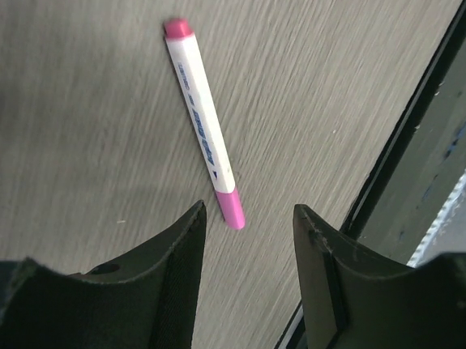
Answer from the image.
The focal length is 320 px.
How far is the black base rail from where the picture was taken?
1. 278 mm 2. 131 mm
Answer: 1.
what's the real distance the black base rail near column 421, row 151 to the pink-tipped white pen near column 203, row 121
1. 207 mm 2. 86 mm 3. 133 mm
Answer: 1.
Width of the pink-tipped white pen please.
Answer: 13 mm
